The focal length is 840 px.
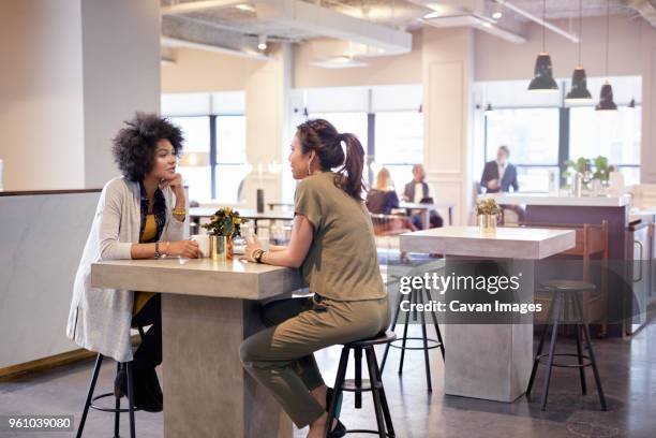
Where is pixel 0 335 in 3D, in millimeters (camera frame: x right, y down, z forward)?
(-1882, 668, 4855)

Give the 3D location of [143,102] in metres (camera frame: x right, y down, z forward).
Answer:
(-1.41, -0.88, 6.42)

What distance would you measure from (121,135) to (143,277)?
2.53ft

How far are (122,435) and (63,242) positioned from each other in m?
1.66

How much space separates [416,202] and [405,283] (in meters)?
6.18

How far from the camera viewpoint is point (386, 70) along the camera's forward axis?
1344 centimetres

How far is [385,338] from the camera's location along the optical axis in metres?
3.24

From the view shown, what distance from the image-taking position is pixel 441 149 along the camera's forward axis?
12719mm

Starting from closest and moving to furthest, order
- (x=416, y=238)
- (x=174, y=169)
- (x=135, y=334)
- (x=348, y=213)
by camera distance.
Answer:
(x=348, y=213) → (x=174, y=169) → (x=416, y=238) → (x=135, y=334)

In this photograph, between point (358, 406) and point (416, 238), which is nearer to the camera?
point (358, 406)

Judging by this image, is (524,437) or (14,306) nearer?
(524,437)

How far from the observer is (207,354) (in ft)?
10.9

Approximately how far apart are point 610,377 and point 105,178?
3.70 metres

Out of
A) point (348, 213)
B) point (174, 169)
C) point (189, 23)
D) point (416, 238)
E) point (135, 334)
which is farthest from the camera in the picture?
point (189, 23)

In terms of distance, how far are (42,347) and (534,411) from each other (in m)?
2.92

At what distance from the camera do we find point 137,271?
10.7 feet

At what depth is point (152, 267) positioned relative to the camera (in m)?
3.22

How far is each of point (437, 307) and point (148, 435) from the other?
74.8 inches

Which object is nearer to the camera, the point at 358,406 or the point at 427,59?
the point at 358,406

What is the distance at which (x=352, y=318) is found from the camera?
3.12 m

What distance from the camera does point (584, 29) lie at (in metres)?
12.3

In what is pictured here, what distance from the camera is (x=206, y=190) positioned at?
645 inches

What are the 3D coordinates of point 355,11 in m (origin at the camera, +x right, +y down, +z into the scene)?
(0.33, -2.54, 10.34)
